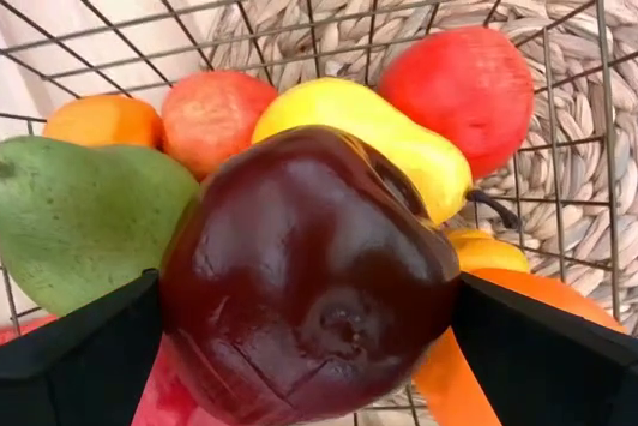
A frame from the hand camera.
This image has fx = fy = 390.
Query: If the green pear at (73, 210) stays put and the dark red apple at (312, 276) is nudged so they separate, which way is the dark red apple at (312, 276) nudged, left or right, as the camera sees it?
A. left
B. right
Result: B. right
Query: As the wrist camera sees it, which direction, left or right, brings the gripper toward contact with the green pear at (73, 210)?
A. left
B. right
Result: A. left
